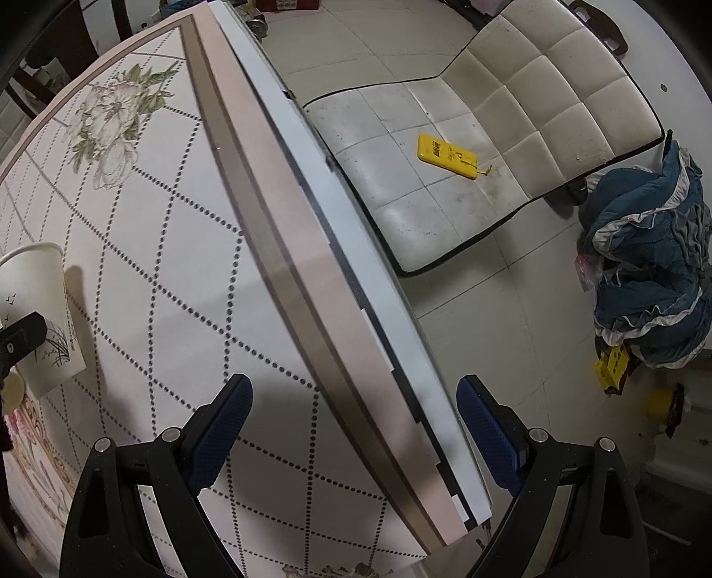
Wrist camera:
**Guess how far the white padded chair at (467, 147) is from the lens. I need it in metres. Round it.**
0.52 metres

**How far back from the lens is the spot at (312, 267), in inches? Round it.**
6 inches

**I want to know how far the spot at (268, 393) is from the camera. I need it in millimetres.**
156 millimetres

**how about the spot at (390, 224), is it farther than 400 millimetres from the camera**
yes

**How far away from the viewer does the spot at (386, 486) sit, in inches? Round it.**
7 inches

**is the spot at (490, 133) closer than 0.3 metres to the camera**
no

